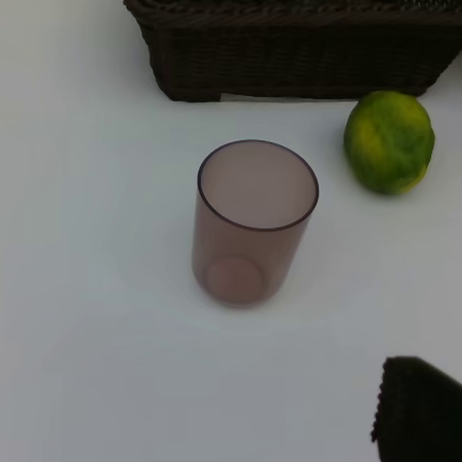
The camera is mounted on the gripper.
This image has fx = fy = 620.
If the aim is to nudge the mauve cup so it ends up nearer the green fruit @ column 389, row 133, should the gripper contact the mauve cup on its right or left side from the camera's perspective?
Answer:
Left.
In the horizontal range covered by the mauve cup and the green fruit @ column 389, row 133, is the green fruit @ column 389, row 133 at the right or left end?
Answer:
Right.
